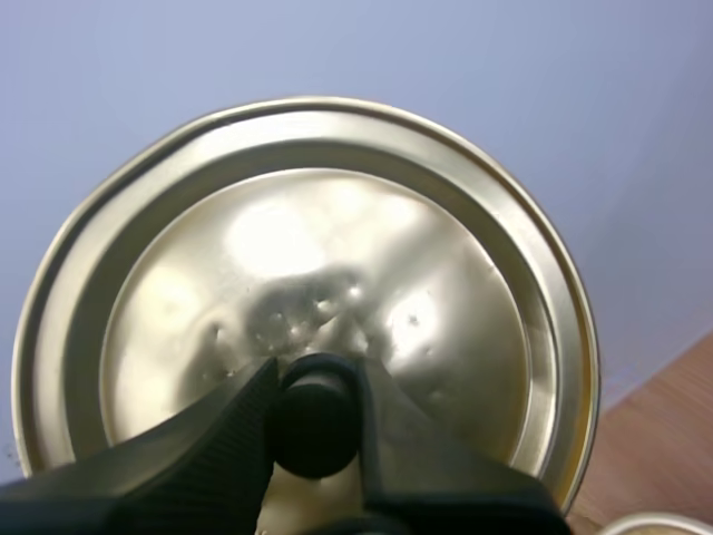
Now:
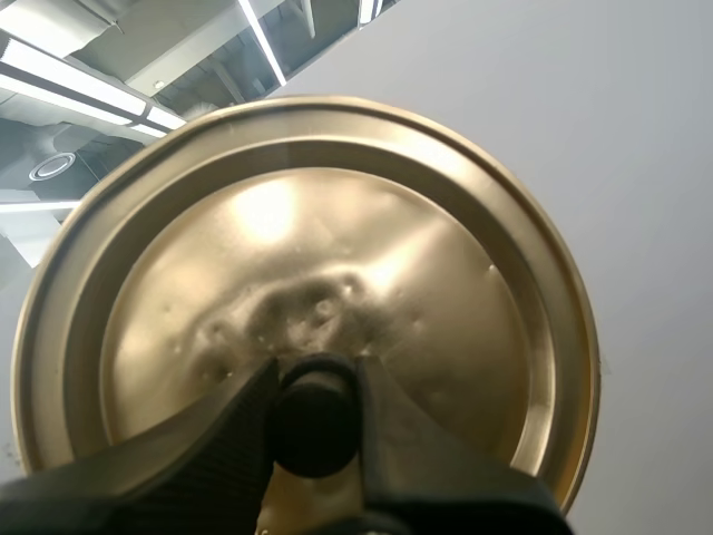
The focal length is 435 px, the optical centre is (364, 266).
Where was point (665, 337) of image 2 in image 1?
[529, 112]
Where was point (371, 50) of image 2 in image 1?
out of view
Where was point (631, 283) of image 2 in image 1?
[492, 35]
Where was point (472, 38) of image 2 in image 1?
out of view
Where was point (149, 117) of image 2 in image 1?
out of view
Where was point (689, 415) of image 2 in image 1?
[547, 208]
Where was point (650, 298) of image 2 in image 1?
[514, 57]
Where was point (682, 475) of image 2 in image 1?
hidden
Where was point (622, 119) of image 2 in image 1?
out of view
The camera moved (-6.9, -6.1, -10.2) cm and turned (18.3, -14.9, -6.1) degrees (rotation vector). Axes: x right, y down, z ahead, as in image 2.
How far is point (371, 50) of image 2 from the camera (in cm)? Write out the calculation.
In image 1: out of view, so can't triangulate
Estimated depth ≈ 38.0 cm
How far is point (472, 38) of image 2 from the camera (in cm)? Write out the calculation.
In image 1: out of view, so can't triangulate
Estimated depth ≈ 37.7 cm
